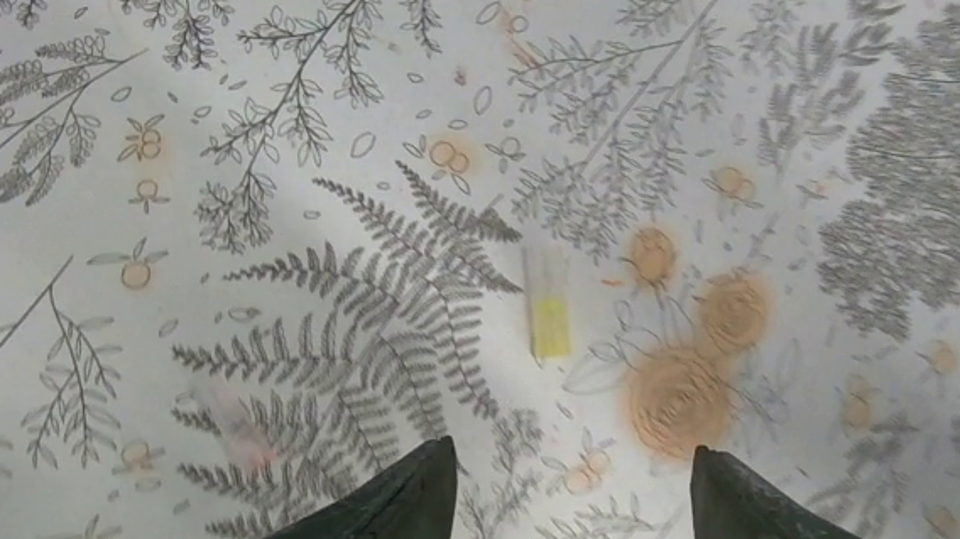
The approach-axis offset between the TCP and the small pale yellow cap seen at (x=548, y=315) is 0.103 m.
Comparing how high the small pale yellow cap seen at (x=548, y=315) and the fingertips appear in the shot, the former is higher.
